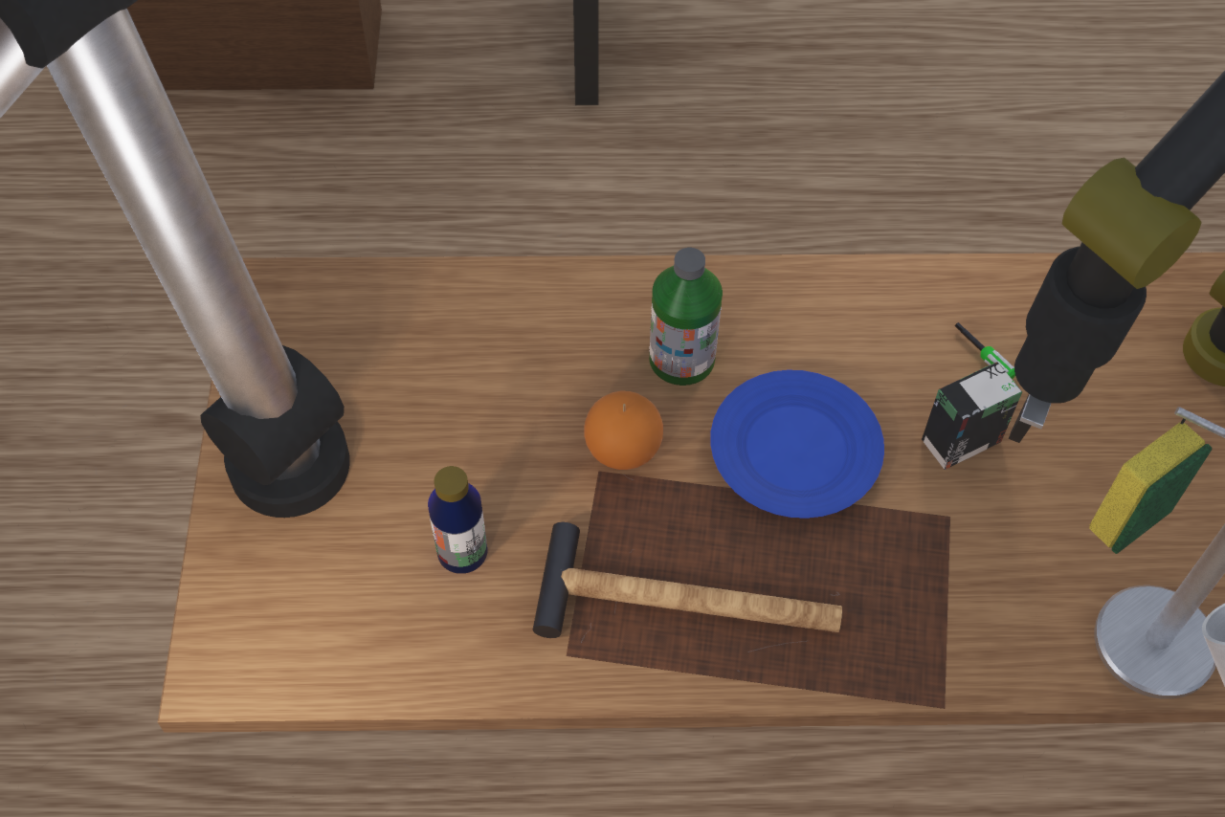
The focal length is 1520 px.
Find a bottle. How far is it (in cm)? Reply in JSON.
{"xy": [457, 521], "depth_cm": 137.5}
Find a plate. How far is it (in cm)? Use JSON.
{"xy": [797, 444], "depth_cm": 153.4}
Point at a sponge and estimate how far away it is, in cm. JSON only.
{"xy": [1149, 487], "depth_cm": 112.9}
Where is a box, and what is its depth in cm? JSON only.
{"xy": [970, 415], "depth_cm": 144.9}
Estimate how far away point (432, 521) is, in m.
1.395
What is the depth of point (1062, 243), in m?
2.775
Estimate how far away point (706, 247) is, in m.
2.764
